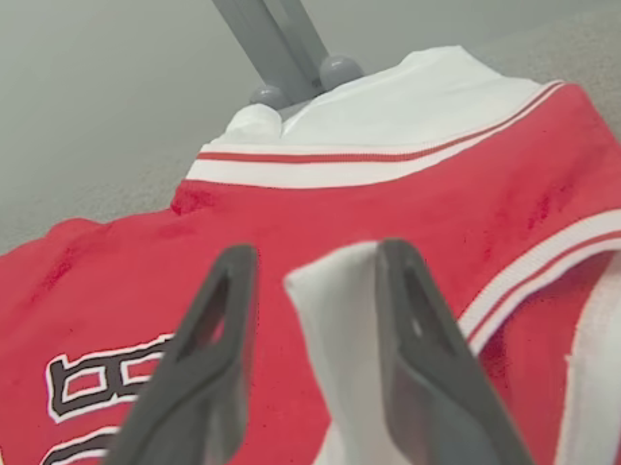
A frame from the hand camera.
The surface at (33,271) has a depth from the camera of 292 mm.
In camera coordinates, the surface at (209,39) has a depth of 615 mm.
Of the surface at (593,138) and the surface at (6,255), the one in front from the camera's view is the surface at (593,138).
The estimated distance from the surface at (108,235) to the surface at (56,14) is 424 mm.
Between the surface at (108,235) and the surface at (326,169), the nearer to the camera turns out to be the surface at (326,169).
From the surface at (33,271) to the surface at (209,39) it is 379 mm.
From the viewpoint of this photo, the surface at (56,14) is 620 mm away.
